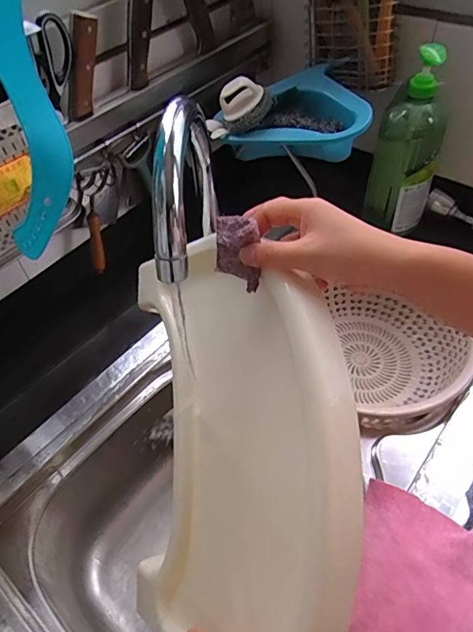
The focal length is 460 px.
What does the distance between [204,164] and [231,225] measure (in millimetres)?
120

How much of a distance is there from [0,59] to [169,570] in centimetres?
49.3

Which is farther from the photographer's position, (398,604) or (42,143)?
(398,604)

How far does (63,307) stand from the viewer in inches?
33.41

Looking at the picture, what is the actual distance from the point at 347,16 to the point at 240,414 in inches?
23.86

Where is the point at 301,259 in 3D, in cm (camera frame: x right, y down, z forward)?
(4.9, -4.2, 34.7)

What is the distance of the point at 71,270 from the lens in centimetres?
83.4

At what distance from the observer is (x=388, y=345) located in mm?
751

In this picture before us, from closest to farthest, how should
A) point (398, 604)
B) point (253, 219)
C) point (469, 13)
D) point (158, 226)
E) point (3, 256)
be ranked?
point (158, 226) < point (253, 219) < point (398, 604) < point (3, 256) < point (469, 13)

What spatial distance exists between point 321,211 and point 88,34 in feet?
1.32

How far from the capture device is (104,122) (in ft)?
2.45

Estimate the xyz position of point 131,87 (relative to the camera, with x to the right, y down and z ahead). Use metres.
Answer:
(-0.148, -0.322, 0.645)

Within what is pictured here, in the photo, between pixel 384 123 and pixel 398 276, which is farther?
pixel 384 123

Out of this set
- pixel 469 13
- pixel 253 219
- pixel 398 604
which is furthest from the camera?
pixel 469 13

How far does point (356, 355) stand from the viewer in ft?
2.46

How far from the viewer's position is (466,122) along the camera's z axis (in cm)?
77.5

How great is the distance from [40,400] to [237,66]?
64.5 centimetres

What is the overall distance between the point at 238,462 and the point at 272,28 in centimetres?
75.7

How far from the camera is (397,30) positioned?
0.69m

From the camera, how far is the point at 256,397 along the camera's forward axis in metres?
0.40

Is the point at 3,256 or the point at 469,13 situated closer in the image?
the point at 3,256

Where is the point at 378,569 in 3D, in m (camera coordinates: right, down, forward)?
(0.143, 0.254, 0.469)

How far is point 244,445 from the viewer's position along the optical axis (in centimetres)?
41.3
